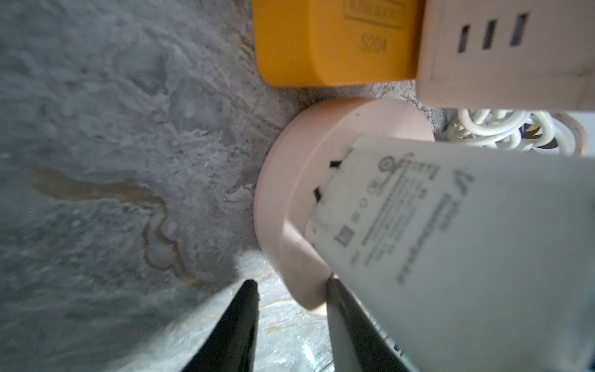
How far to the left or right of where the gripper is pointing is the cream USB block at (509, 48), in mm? It's 64 millimeters to the right.
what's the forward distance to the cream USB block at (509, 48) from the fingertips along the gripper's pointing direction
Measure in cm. The cream USB block at (509, 48) is 0.9 centimeters ahead.
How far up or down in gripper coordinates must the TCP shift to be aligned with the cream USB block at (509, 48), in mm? In the gripper's frame, the vertical correction needed to align with the cream USB block at (509, 48) is 92 millimeters up.
